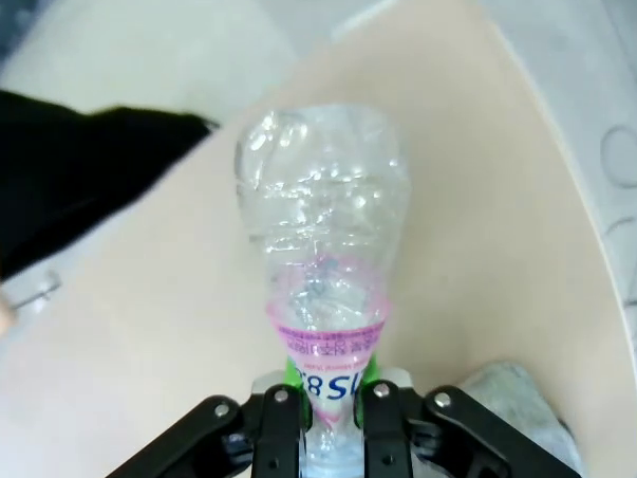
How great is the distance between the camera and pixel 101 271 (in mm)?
300

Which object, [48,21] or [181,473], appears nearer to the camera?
[181,473]

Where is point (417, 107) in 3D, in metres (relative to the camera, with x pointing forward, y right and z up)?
(0.243, 0.066, 0.088)

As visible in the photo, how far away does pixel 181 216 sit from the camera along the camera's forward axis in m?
0.280

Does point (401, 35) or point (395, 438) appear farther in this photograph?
point (401, 35)

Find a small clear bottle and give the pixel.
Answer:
(323, 217)

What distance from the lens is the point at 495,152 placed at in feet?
0.806

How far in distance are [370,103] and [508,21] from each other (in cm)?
106.9

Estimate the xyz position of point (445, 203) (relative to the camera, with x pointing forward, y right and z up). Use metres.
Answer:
(0.258, 0.088, 0.025)

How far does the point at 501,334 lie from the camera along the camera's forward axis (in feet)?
0.912

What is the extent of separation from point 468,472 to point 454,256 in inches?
7.72

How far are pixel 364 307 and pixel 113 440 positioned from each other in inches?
16.03

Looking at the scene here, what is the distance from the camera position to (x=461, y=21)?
224 millimetres

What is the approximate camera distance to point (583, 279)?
0.854 ft

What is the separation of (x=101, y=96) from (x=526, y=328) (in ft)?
4.539

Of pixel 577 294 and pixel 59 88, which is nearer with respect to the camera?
pixel 577 294

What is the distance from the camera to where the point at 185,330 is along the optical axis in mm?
305

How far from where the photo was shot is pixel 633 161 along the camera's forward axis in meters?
0.995
